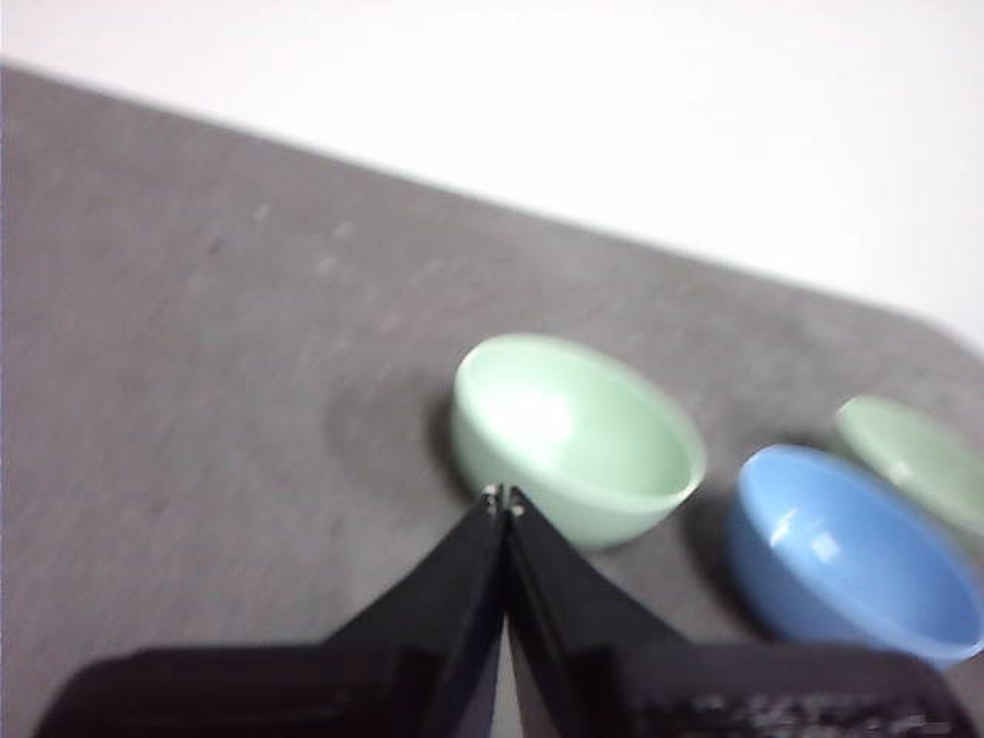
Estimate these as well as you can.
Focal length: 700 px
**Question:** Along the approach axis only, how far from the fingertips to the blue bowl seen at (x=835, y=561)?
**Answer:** Approx. 240 millimetres.

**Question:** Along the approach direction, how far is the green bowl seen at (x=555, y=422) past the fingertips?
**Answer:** Approx. 274 millimetres.

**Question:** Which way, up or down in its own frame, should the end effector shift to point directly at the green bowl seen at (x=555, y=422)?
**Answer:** Down.

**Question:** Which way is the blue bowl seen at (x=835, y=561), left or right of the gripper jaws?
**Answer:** Right.

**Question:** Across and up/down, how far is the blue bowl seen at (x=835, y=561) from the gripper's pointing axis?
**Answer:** Right 200 millimetres and down 184 millimetres.

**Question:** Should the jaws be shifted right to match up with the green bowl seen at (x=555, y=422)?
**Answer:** Yes.

